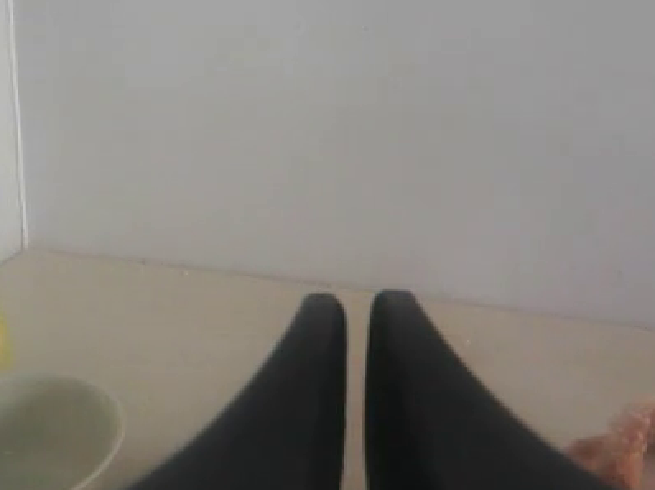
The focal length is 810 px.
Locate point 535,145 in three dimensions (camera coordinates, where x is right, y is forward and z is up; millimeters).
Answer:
(165, 634, 79)

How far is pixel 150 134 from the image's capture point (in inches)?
28.03

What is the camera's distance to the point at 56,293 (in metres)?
0.700

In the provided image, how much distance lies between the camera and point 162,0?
662 millimetres

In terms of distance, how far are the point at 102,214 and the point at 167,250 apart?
0.068m

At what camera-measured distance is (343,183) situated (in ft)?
2.249

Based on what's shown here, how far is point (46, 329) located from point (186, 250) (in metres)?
0.151

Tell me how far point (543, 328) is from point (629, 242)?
0.321 feet

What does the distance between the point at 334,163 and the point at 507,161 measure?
14.4 centimetres

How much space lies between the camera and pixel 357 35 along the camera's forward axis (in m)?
0.633

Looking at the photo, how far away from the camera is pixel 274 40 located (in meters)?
0.652

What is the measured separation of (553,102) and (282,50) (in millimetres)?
222

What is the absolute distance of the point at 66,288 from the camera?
70.7cm

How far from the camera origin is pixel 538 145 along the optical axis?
0.633 m

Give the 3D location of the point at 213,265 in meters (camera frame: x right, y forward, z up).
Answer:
(-0.104, 0.749, -0.018)

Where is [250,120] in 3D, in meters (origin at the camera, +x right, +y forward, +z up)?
(-0.065, 0.684, 0.106)

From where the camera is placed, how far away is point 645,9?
0.576 metres

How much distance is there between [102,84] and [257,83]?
0.463ft
